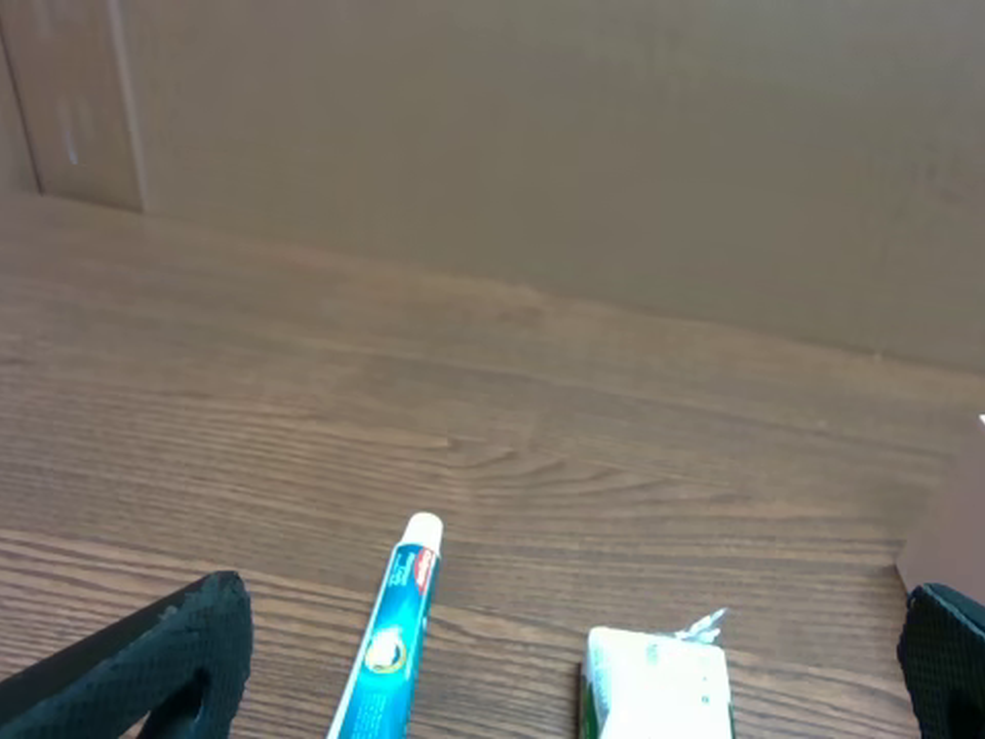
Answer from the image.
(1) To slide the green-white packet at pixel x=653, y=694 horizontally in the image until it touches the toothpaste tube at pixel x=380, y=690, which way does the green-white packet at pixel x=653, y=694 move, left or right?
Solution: Left
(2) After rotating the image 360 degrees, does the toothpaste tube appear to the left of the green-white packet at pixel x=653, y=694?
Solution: Yes
